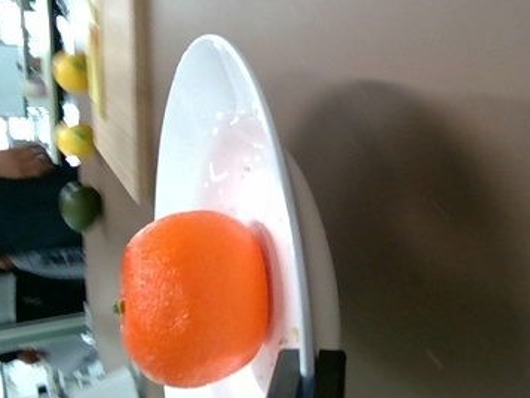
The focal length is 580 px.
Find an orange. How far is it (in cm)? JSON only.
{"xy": [195, 290], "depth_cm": 20.7}
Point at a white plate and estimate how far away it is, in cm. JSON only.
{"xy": [221, 159], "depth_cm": 26.5}
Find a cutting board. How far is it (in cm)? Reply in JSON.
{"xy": [122, 89], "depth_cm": 66.4}
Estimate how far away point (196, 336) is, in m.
0.20
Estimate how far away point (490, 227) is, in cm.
18.5
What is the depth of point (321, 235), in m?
0.16
